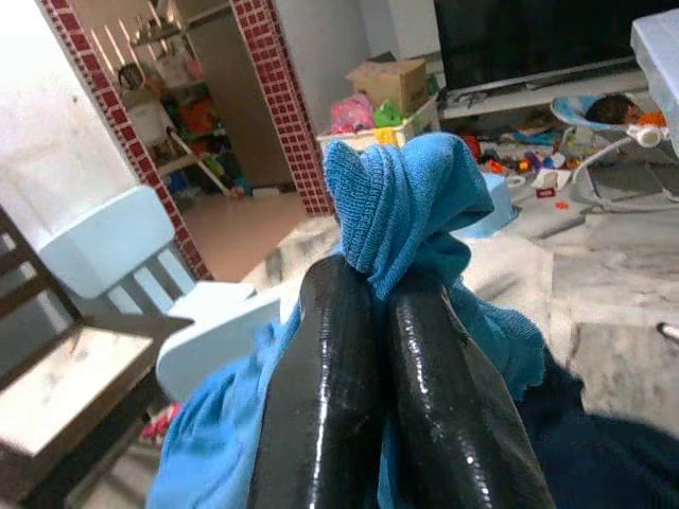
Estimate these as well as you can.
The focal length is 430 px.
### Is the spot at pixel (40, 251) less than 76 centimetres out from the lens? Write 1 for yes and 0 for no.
0

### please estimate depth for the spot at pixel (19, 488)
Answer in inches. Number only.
25.8

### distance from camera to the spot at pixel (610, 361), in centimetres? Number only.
106.2

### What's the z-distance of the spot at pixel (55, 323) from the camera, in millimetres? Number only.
1109

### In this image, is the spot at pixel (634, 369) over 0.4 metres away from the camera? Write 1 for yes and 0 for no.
1

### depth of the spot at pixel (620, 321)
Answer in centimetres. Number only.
115.2

